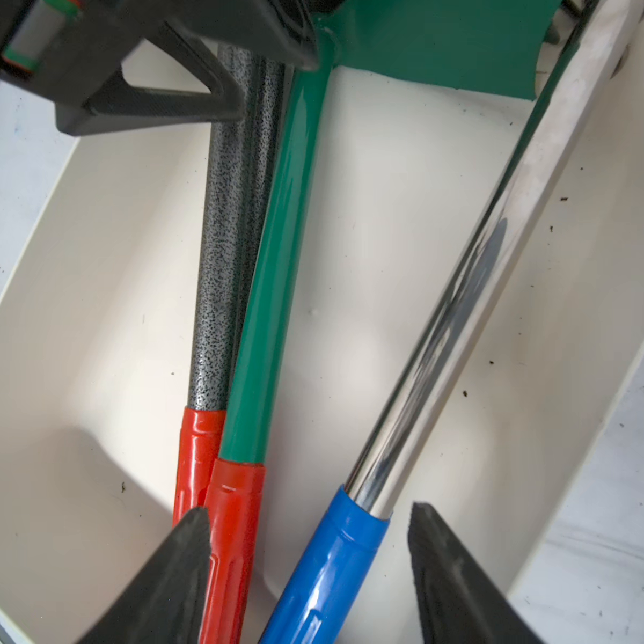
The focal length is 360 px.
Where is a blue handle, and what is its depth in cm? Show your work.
Location: (330, 573)
Edges: (297, 564), (357, 593)
Apparent size = sqrt((357 - 297)**2 + (593 - 564)**2) = 67 px
True size ~ 2.8 cm
Distance from the camera = focal length * true size / apparent size = 360 * 2.8 / 67 = 15.0 cm
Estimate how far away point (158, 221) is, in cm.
25.2
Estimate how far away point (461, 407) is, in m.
0.206
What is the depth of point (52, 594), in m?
0.180
